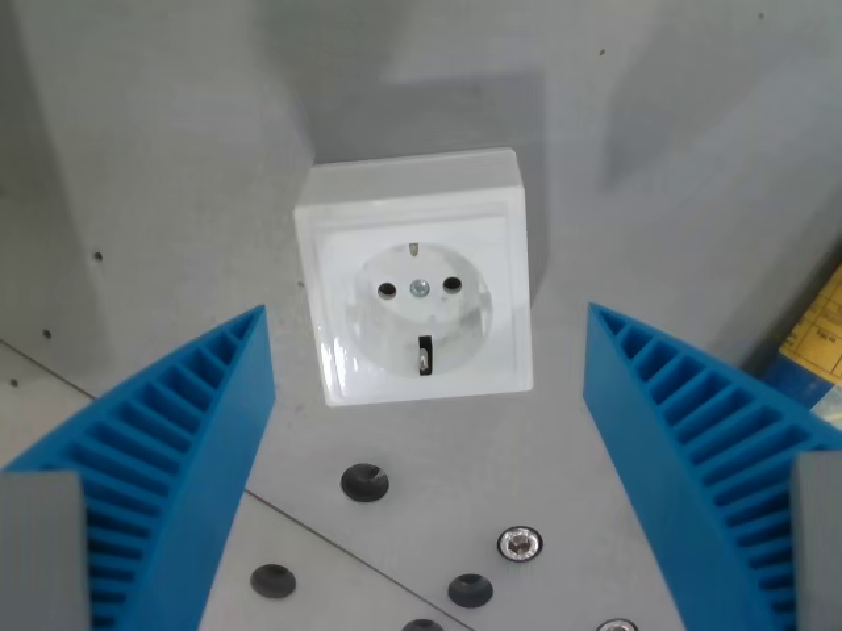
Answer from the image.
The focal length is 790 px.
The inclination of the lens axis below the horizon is 65 deg.
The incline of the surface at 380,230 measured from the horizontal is 13 deg.
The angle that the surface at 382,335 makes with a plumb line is 45 deg.
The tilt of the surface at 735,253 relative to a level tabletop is 0 deg.
